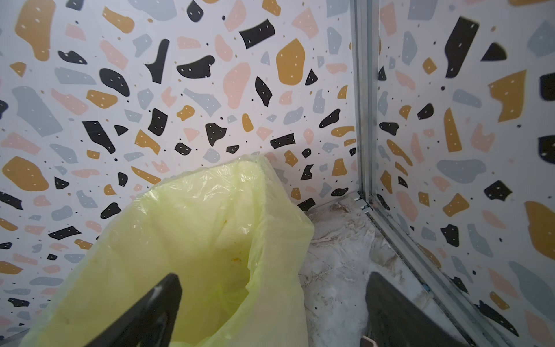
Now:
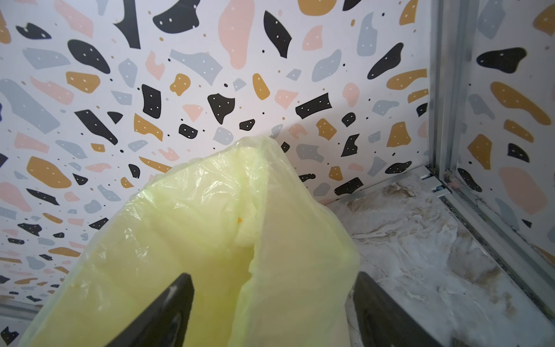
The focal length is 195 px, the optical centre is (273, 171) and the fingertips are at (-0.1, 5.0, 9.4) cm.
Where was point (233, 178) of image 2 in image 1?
[231, 183]
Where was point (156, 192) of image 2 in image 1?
[161, 192]
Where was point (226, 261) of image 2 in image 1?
[207, 260]
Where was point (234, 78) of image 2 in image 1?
[228, 114]
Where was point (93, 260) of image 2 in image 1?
[108, 242]
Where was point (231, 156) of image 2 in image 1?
[233, 166]
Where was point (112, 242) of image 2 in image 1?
[122, 230]
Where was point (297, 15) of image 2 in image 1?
[277, 82]
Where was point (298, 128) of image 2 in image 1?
[270, 155]
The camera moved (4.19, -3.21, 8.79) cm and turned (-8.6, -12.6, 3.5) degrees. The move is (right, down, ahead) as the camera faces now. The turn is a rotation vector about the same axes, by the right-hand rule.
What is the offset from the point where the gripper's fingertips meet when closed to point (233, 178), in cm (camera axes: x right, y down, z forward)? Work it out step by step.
Match in image 1: (231, 183)
Lens distortion: small
Without the rotation = (231, 183) rotated by (8.6, 12.6, -3.5) degrees = (274, 155)
Shift in x = 274 - 233 = 41 px
Pixels from centre = 274 - 273 = 1 px
Depth = (focal length × move right - pixels from centre × move ahead) / shift = (195 × 4.19 - 1 × 8.79) / 41 = (817.05 - 8.79) / 41 = 808.26 / 41 = 19.7 cm
Right of the camera ≈ -3.9 cm
Down from the camera ≈ 0.6 cm
Offset = (right, down, depth) - fingertips = (-3.9, 0.6, 19.7) - (-0.1, 5.0, 9.4) = (-3.8, -4.4, 10.3) cm
Would the fingertips close on that exact spot? no
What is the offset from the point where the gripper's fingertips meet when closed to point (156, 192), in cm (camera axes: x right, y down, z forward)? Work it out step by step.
Match in image 1: (161, 192)
Lens distortion: small
Without the rotation = (161, 192) rotated by (8.6, 12.6, -3.5) degrees = (213, 167)
Shift in x = 213 - 156 = 57 px
Pixels from centre = 213 - 273 = -60 px
Depth = (focal length × move right - pixels from centre × move ahead) / shift = (195 × 4.19 - (-60) × 8.79) / 57 = (817.05 - (-527.4)) / 57 = 1344.45 / 57 = 23.6 cm
Right of the camera ≈ -14.1 cm
Down from the camera ≈ 2.3 cm
Offset = (right, down, depth) - fingertips = (-14.1, 2.3, 23.6) - (-0.1, 5.0, 9.4) = (-14.0, -2.7, 14.2) cm
Would the fingertips close on that exact spot? no
